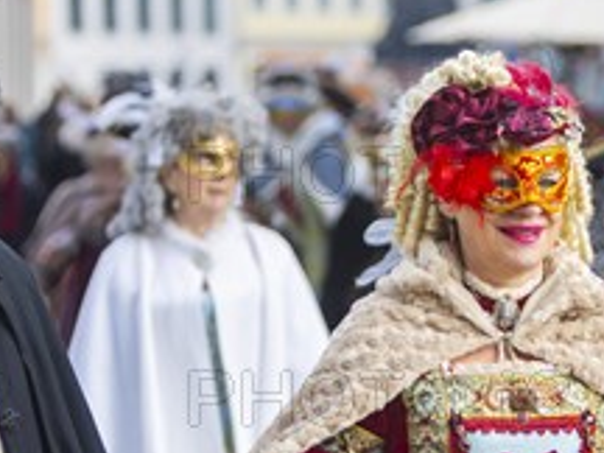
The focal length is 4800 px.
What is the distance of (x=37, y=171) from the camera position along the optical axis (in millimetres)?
31127

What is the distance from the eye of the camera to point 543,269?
8.44m

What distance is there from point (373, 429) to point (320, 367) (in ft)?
0.58

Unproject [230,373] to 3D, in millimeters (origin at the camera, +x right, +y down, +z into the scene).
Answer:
(-186, 383, 12521)

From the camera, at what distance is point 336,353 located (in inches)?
330

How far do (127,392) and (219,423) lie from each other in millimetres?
261

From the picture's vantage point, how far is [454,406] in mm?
8186

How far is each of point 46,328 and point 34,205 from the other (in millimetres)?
18375

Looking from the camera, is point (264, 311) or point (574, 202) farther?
point (264, 311)

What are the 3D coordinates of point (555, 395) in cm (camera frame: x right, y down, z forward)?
(43, 29, 822)

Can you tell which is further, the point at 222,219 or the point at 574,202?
the point at 222,219

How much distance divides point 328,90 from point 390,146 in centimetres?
1745

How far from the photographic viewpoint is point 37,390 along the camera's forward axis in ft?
30.6

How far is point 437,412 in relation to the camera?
8198 millimetres

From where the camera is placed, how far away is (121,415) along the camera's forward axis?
1247 centimetres

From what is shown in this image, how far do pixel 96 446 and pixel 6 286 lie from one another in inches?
15.5

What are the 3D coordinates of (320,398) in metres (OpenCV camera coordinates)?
(0.03, 0.30, 8.31)

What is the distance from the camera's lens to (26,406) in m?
9.26

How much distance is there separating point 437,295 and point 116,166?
6.56 meters

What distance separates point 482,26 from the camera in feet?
117
